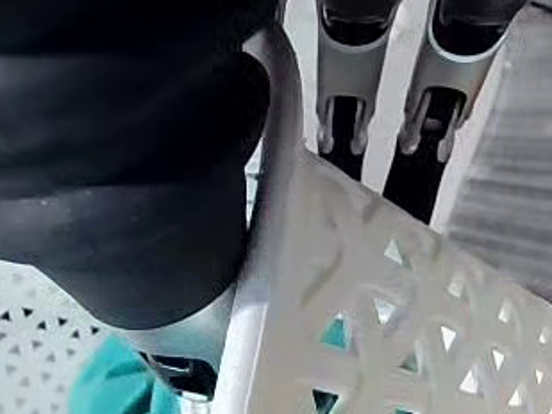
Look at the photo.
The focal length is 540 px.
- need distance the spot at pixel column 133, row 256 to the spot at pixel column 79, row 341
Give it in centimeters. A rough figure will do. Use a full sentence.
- The segment joining the spot at pixel column 133, row 256 and the spot at pixel column 79, row 341 has a length of 20 centimeters.
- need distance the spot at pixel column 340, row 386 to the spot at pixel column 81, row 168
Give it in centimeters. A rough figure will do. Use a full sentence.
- The segment joining the spot at pixel column 340, row 386 and the spot at pixel column 81, row 168 has a length of 5 centimeters.
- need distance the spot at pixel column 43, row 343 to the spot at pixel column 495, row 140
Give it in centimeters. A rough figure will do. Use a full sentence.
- The segment joining the spot at pixel column 43, row 343 and the spot at pixel column 495, row 140 has a length of 72 centimeters.
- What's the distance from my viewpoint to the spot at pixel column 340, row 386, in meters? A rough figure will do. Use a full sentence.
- The estimated depth of the spot at pixel column 340, row 386 from the camera is 0.08 meters.
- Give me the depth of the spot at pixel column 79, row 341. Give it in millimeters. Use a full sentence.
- From the lens, the spot at pixel column 79, row 341 is about 244 millimeters away.
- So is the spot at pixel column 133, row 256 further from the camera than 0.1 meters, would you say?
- nope
